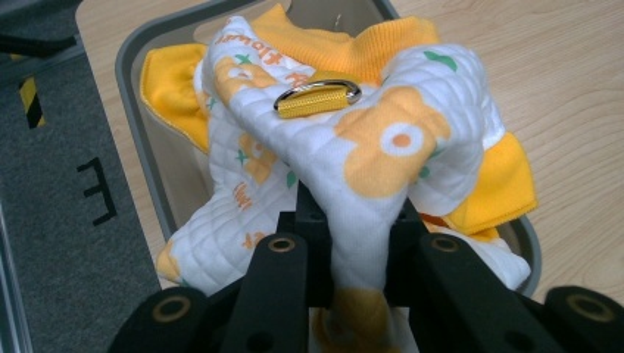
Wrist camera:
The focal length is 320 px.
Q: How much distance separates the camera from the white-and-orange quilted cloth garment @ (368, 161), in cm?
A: Approximately 8.0 centimeters
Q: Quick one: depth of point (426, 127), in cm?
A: Approximately 8.3 centimeters
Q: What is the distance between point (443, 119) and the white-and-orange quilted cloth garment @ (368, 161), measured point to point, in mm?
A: Approximately 25 millimeters
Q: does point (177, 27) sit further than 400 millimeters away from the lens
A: No
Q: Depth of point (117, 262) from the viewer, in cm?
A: Approximately 85.7 centimeters
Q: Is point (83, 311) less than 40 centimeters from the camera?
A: No
